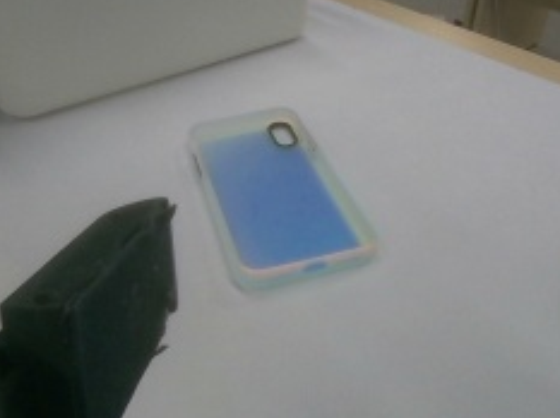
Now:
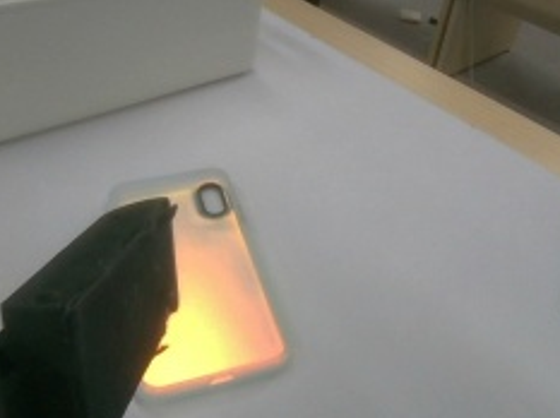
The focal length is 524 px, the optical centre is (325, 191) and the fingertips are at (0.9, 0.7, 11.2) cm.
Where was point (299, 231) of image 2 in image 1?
[367, 156]
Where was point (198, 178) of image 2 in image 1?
[268, 118]
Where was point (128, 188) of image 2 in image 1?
[205, 128]
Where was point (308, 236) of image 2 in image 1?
[376, 159]
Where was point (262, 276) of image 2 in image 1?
[338, 189]
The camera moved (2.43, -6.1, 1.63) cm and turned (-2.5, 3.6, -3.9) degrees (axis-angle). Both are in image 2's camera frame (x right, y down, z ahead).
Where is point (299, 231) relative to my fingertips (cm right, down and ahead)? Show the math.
In image 1: (367, 156)
Lens distortion: small
Corrected for the turn = (367, 156) rotated by (2.5, -3.6, 3.9) degrees = (337, 135)
Parallax in y = 135 − 231 = -96 px
Pixels from centre = 135 − 191 = -56 px
Depth = (focal length × move down − pixels from centre × move ahead) ÷ parallax = (524 × (-6.1) − (-56) × 1.63) ÷ (-96) = (-3196.4 − (-91.28)) ÷ (-96) = -3105.12 ÷ (-96) = 32.3 cm
Right of the camera = (x − centre x) × depth ÷ focal length = (299 − 325) × 32.3 ÷ 524 = -1.6 cm
Down from the camera = (y − centre y) × depth ÷ focal length = (231 − 191) × 32.3 ÷ 524 = 2.5 cm
From the fingertips = (right, down, depth) − fingertips = (-1.6, 2.5, 32.3) − (0.9, 0.7, 11.2) = (-2.5, 1.8, 21.1) cm
If I closed now, would that point be between the fingertips? no
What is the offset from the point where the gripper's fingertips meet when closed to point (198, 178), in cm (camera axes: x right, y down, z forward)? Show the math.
In image 1: (268, 118)
Lens distortion: small
Corrected for the turn = (268, 118) rotated by (2.5, -3.6, 3.9) degrees = (240, 89)
Parallax in y = 89 − 178 = -89 px
Pixels from centre = 89 − 191 = -102 px
Depth = (focal length × move down − pixels from centre × move ahead) ÷ parallax = (524 × (-6.1) − (-102) × 1.63) ÷ (-89) = (-3196.4 − (-166.26)) ÷ (-89) = -3030.14 ÷ (-89) = 34.0 cm
Right of the camera = (x − centre x) × depth ÷ focal length = (198 − 325) × 34.0 ÷ 524 = -8.2 cm
Down from the camera = (y − centre y) × depth ÷ focal length = (178 − 191) × 34.0 ÷ 524 = -0.8 cm
From the fingertips = (right, down, depth) − fingertips = (-8.2, -0.8, 34.0) − (0.9, 0.7, 11.2) = (-9.1, -1.5, 22.8) cm
If I closed now, would that point be between the fingertips? no
